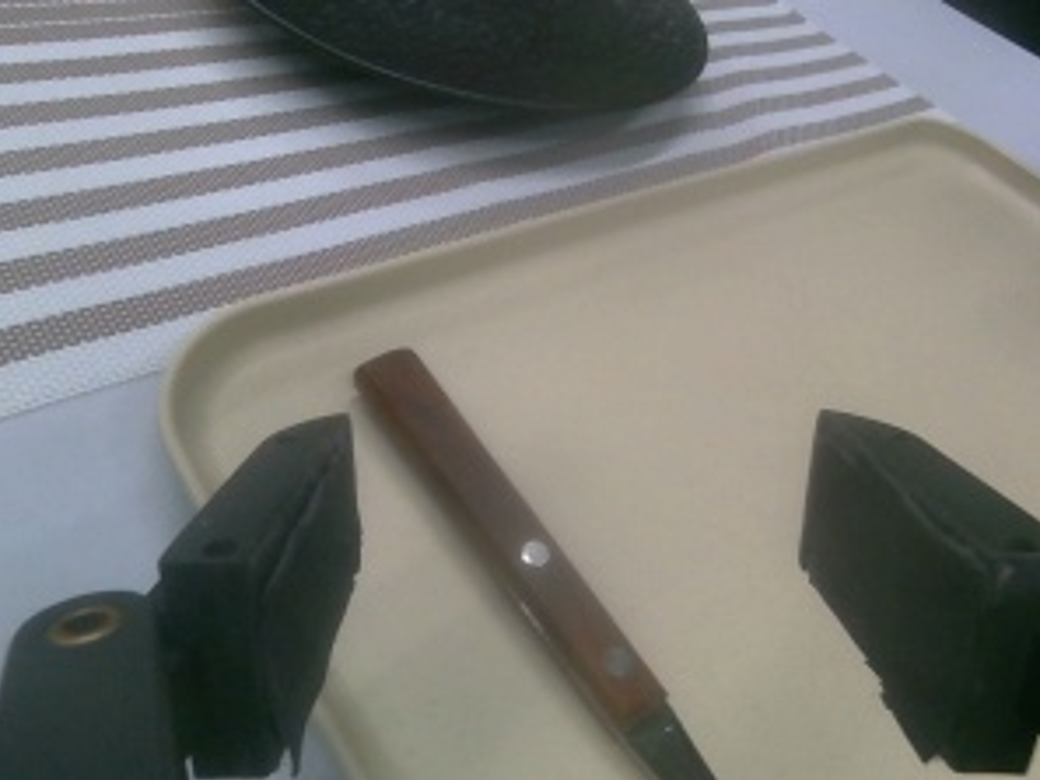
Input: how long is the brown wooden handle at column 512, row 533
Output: 9.7 centimeters
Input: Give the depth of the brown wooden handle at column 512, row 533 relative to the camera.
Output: 16.0 centimeters
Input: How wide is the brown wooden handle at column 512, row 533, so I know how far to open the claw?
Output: 1.3 centimeters
